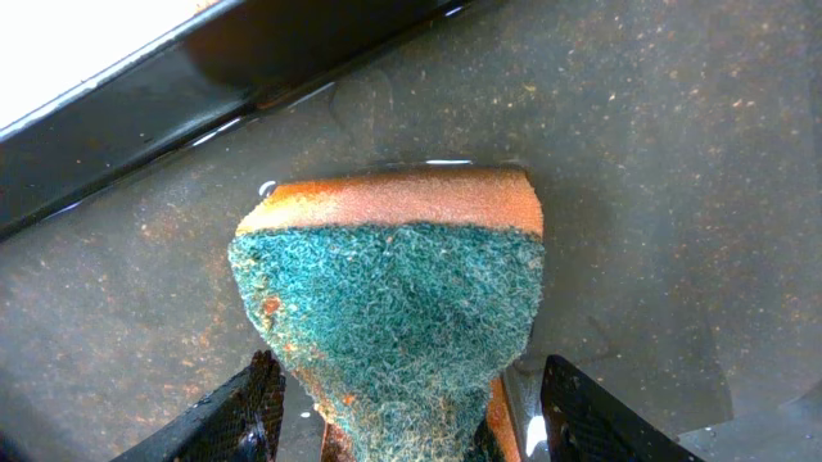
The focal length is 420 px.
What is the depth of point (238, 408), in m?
0.074
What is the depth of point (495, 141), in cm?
9.2
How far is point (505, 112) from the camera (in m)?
0.090
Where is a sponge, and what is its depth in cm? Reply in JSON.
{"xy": [387, 262], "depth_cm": 6.9}
